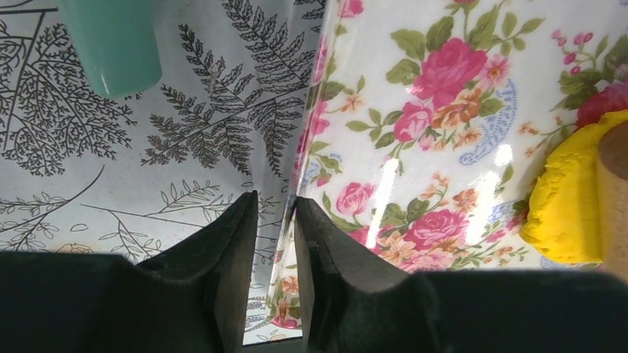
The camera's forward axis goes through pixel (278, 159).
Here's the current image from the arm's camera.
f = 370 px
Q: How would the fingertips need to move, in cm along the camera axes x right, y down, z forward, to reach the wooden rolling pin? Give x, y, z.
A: (12.9, -1.6, -1.2)
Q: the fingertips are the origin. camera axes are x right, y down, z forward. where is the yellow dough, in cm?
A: (13.3, 1.5, 2.3)
